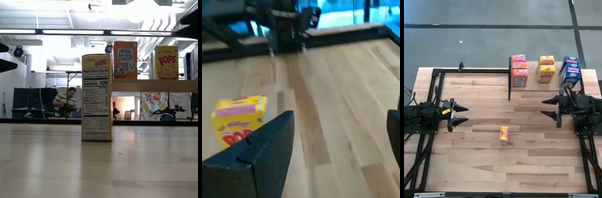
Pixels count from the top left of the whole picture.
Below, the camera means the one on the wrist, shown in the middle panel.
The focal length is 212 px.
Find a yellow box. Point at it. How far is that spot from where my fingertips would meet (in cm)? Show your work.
Where the fingertips would meet: pixel (343, 118), depth: about 10.9 cm
Yellow box: pixel (240, 120), depth: about 29.5 cm
Forward = object depth - fingertip depth = 29.5 - 10.9 = 18.6 cm
Right of the fingertips: about -12.7 cm
Down from the fingertips: about 3.4 cm
Straight-line distance = sqrt(forward^2 + right^2 + down^2) = sqrt(18.6^2 + (-12.7)^2 + 3.4^2) = 22.8 cm
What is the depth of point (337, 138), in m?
0.401
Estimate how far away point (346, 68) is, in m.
0.615
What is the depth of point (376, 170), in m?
0.342
